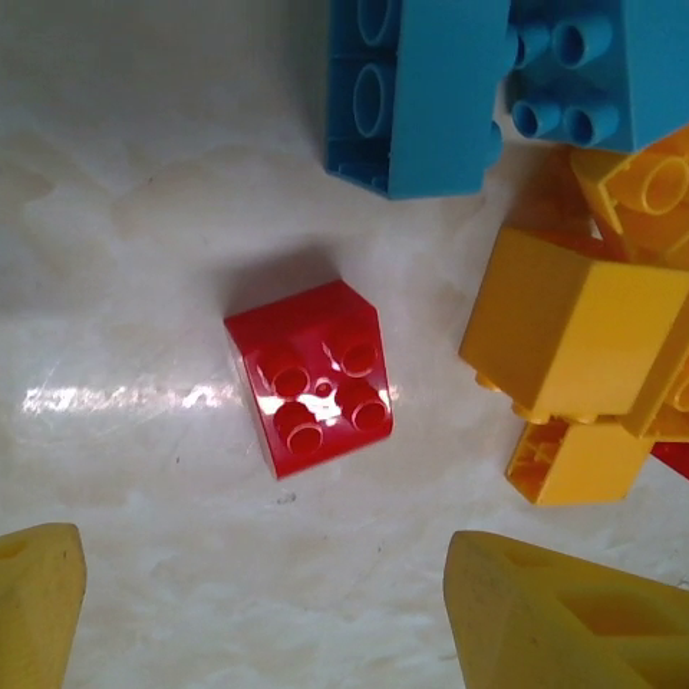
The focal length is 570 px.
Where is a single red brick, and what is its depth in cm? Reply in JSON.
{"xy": [312, 378], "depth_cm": 12.6}
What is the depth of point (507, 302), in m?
0.143
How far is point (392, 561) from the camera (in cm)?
19.3
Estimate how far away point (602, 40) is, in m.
0.101
